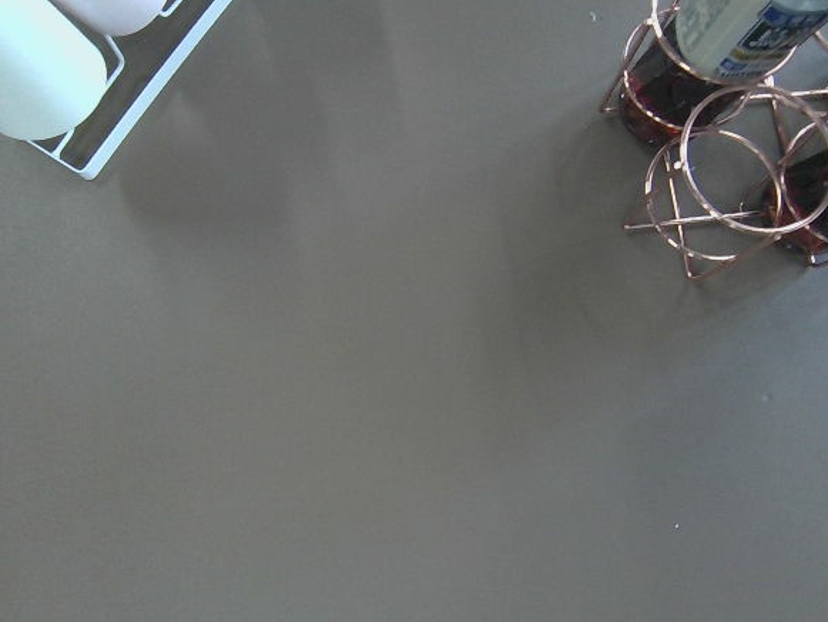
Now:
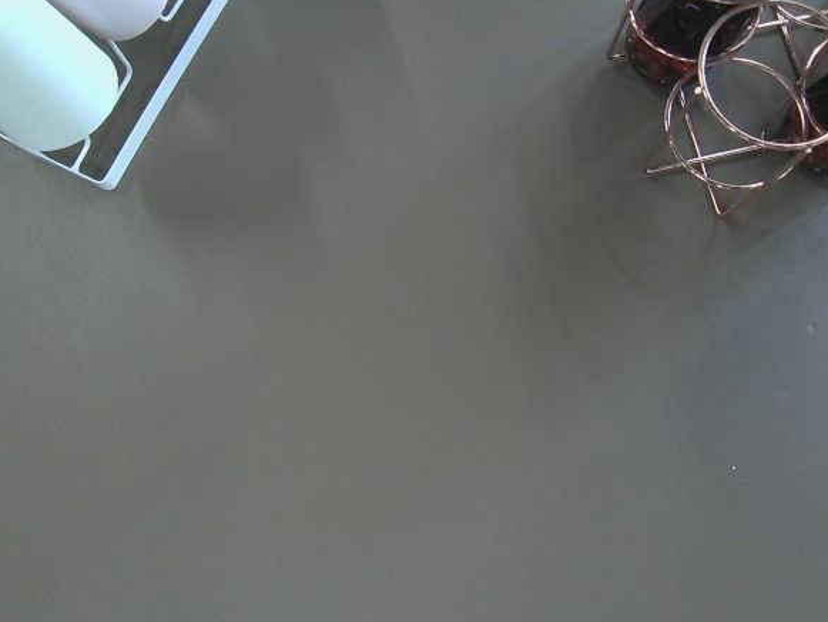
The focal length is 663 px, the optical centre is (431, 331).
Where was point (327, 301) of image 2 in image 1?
[295, 318]
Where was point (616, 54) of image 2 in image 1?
[607, 108]
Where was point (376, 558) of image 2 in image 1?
[314, 580]
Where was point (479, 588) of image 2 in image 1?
[412, 620]
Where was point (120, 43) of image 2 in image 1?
[116, 38]
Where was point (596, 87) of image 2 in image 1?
[586, 137]
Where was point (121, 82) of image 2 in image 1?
[111, 74]
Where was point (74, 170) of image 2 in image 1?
[55, 156]
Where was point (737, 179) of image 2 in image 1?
[711, 246]
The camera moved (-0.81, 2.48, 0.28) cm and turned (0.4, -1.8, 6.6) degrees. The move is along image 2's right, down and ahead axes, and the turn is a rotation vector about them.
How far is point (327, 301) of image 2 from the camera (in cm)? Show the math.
Match in image 1: (295, 318)
Lens distortion: small
With the camera's turn undone = (295, 318) rotated by (-0.4, 1.8, -6.6) degrees = (316, 337)
Parallax in y = 337 - 301 = 36 px
Pixels from centre = 337 - 331 = 6 px
Depth = (focal length * move down - pixels from centre * move ahead) / parallax = (663 * 2.48 - 6 * 0.28) / 36 = (1644.24 - 1.68) / 36 = 1642.56 / 36 = 45.6 cm
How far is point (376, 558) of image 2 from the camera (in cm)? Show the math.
Match in image 1: (314, 580)
Lens distortion: small
With the camera's turn undone = (314, 580) rotated by (-0.4, 1.8, -6.6) degrees = (365, 595)
Parallax in y = 595 - 558 = 37 px
Pixels from centre = 595 - 331 = 264 px
Depth = (focal length * move down - pixels from centre * move ahead) / parallax = (663 * 2.48 - 264 * 0.28) / 37 = (1644.24 - 73.92) / 37 = 1570.32 / 37 = 42.4 cm
